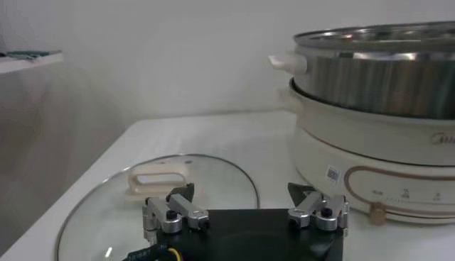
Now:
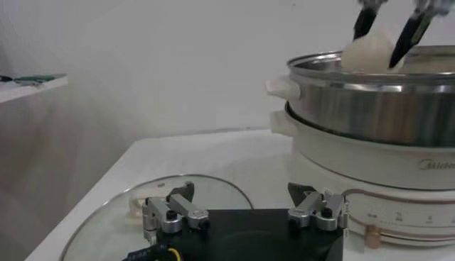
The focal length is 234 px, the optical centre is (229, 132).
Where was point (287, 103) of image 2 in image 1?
[292, 80]
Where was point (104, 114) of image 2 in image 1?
[102, 94]
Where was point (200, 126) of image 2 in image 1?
[200, 107]
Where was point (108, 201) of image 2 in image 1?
[107, 178]
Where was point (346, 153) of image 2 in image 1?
[353, 128]
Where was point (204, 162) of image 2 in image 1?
[204, 142]
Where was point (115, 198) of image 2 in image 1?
[114, 176]
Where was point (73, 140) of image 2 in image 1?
[71, 120]
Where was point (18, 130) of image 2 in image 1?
[15, 110]
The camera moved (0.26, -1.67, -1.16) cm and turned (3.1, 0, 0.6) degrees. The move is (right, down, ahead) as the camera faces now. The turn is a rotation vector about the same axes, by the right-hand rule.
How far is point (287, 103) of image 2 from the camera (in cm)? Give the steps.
Same point in image 1: (292, 80)
Lens distortion: small
With the camera's turn undone = (292, 80) rotated by (-3.1, 0, -0.6) degrees = (291, 92)
Parallax in y = 92 − 103 = -11 px
Pixels from centre = 92 − 132 = -40 px
Depth = (focal length × move down − pixels from centre × move ahead) / parallax = (234 × (-1.67) − (-40) × (-1.16)) / (-11) = (-390.78 − 46.4) / (-11) = -437.18 / (-11) = 39.7 cm
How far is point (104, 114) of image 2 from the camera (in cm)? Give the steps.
Same point in image 1: (102, 94)
Lens distortion: small
With the camera's turn undone = (102, 94) rotated by (-3.1, 0, -0.6) degrees = (103, 108)
Parallax in y = 108 − 114 = -6 px, too small to triangulate
Estimated depth ≈ 68.5 cm
